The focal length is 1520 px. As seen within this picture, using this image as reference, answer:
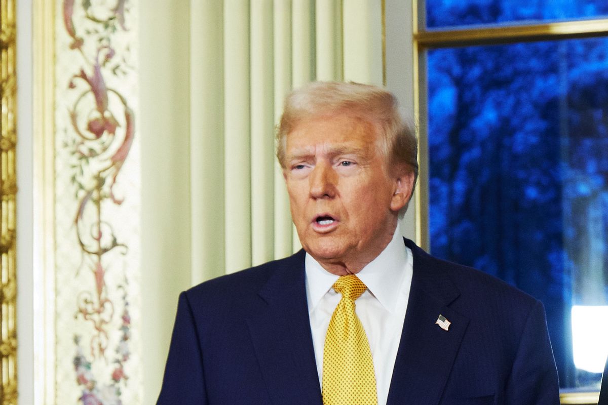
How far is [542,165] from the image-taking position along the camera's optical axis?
5.04 m

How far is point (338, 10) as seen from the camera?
4.26 meters

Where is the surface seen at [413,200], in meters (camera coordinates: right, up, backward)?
(0.33, 0.01, -4.65)

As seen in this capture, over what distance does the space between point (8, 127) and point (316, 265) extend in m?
1.59

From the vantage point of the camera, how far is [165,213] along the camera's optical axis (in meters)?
4.21

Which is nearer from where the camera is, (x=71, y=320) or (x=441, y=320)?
(x=441, y=320)

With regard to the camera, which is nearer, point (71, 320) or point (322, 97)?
point (322, 97)

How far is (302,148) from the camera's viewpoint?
306 cm

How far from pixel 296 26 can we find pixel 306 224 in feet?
4.33

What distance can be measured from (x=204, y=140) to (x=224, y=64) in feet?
0.75

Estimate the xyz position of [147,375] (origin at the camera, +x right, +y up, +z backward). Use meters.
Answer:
(-0.43, -0.47, -4.13)

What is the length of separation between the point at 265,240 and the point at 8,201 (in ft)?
2.67

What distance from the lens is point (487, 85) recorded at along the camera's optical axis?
16.9ft

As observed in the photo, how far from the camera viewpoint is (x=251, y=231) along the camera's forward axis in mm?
4273

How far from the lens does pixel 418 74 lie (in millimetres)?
4953

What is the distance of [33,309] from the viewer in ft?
14.6

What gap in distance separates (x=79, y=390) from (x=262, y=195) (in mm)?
823

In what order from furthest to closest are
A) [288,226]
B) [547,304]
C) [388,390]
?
1. [547,304]
2. [288,226]
3. [388,390]

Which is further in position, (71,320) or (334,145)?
(71,320)

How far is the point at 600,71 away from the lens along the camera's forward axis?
5.00 meters

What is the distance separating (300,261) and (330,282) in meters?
0.18

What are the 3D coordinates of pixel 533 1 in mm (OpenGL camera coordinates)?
(769, 674, -5086)

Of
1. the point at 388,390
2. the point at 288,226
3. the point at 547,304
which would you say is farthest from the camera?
the point at 547,304
